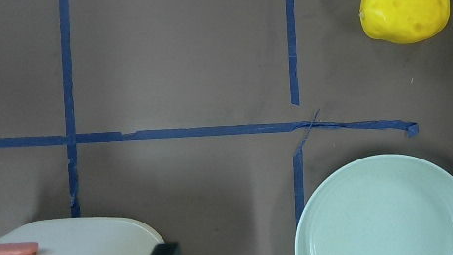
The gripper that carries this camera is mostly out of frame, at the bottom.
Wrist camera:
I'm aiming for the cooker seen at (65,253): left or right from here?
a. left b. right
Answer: a
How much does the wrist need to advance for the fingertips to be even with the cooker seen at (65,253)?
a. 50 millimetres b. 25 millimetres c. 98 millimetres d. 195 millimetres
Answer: d
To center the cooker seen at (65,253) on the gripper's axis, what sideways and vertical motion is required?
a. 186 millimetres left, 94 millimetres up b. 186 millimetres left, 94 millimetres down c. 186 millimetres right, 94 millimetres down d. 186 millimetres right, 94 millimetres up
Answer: b
